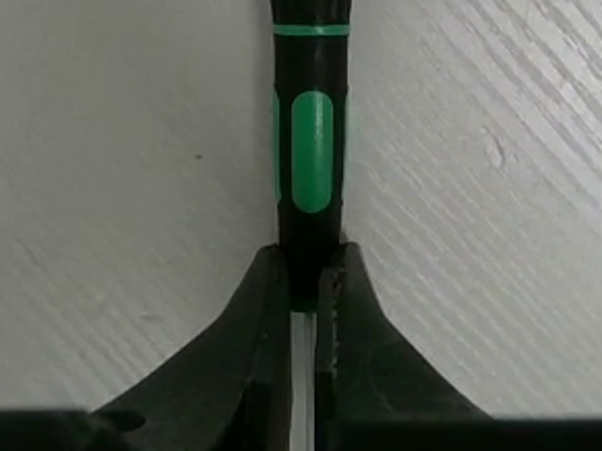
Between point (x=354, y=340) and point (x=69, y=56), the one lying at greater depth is point (x=69, y=56).
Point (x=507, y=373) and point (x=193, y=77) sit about 7.9 cm from each other.
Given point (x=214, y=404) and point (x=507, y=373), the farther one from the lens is point (x=507, y=373).
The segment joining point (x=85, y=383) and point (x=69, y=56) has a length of 6.1 cm.
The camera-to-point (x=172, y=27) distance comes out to 14.0 cm.
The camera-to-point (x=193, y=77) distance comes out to 14.2 cm.
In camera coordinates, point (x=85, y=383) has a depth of 15.9 cm.
